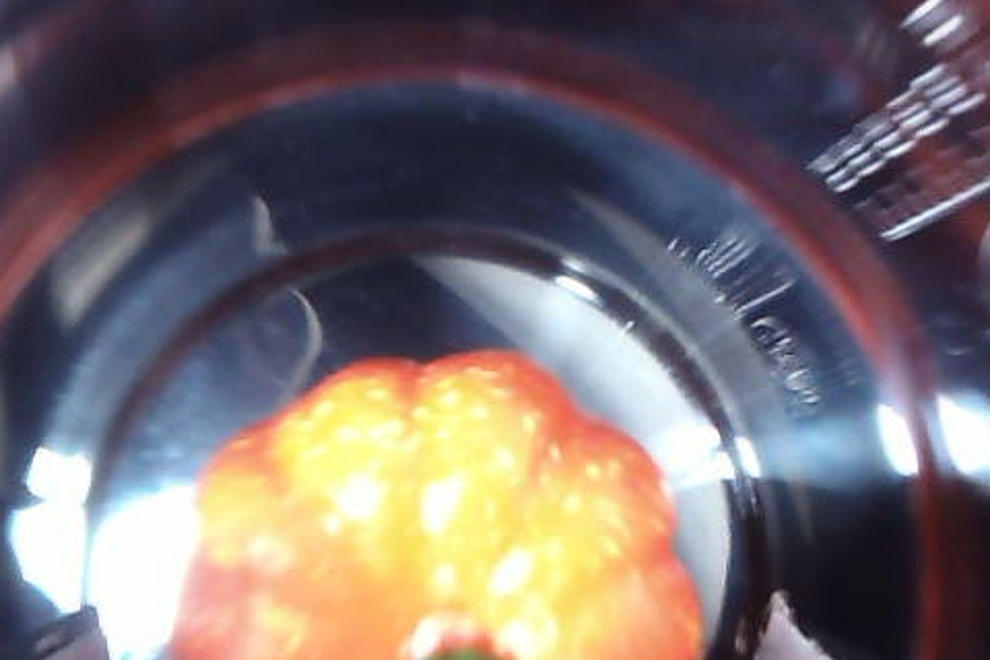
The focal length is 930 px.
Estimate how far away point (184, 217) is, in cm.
16.8
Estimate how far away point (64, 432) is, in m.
0.17
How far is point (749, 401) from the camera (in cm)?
18.7
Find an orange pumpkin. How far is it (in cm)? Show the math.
Position in the image: (423, 510)
Endpoints: (174, 639), (697, 609)
Apparent span = sqrt((697 - 174)^2 + (639 - 609)^2) = 524 px
Physical span: about 6.9 cm
Depth = focal length * physical span / apparent span = 930 * 6.9 / 524 = 12.2 cm
